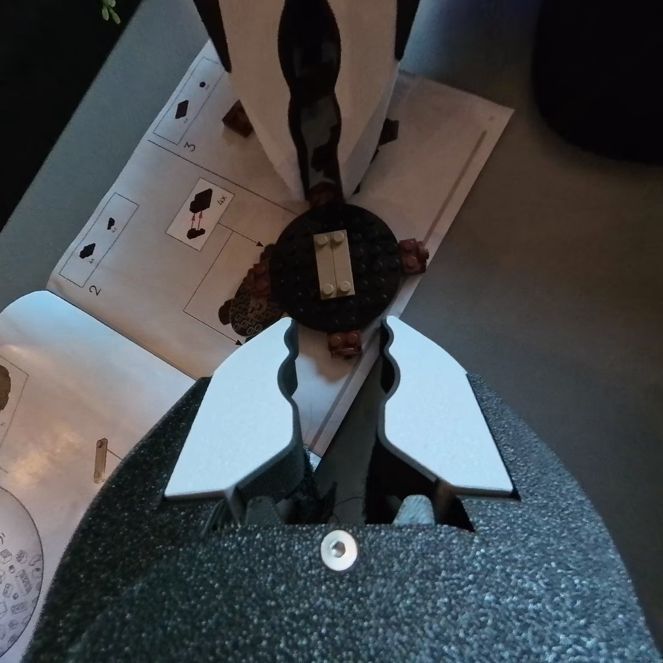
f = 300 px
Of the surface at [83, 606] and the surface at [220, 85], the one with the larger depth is the surface at [220, 85].
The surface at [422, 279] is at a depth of 14.9 centimetres.
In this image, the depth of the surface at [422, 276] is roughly 14.9 centimetres.
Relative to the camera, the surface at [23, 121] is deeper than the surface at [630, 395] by 4.0 centimetres.
